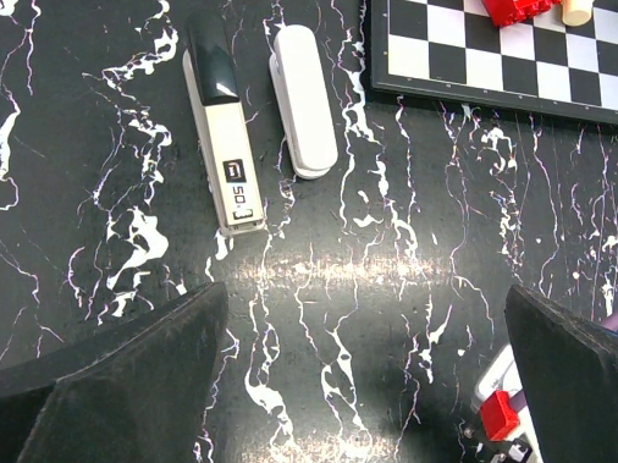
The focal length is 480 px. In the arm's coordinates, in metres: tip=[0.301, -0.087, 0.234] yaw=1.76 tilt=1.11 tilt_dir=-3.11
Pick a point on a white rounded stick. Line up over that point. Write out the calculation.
White rounded stick: pixel (578, 14)
Going straight down, the gripper lands at: (276, 322)
Error right in the image ≈ 0.253 m
Error up in the image ≈ 0.284 m
Image right, in the arm's axes = (cos(yaw), sin(yaw)) = (cos(1.76), sin(1.76)) = (-0.188, 0.982)
Image up, in the arm's axes = (-sin(yaw), cos(yaw)) = (-0.982, -0.188)
Move = error right × image right + error up × image up = 0.253 × (-0.188, 0.982) + 0.284 × (-0.982, -0.188) = (-0.326, 0.195) m
New position = tip + move = (0.301, -0.087) + (-0.326, 0.195) = (-0.025, 0.108) m
Length of the move = √((-0.326)² + 0.195²) = 0.380 m
Already lined up (within 0.02 m)? 0.380 ≥ 0.02, so no
